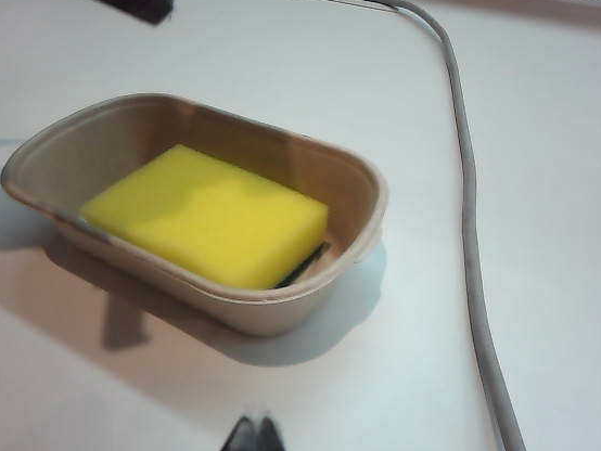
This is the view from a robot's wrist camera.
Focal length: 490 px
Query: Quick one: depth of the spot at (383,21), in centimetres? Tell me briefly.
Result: The distance between the lens and the spot at (383,21) is 52.0 cm.
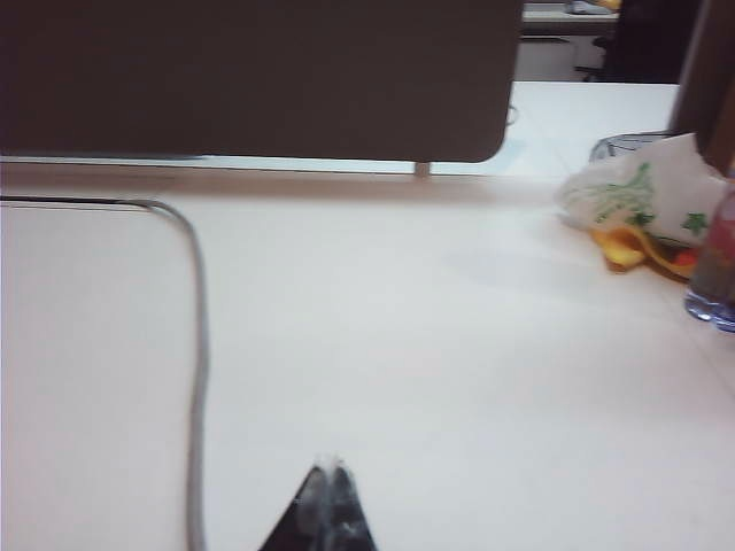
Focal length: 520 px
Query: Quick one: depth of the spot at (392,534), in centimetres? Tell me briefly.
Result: The distance between the lens and the spot at (392,534) is 24.9 cm.
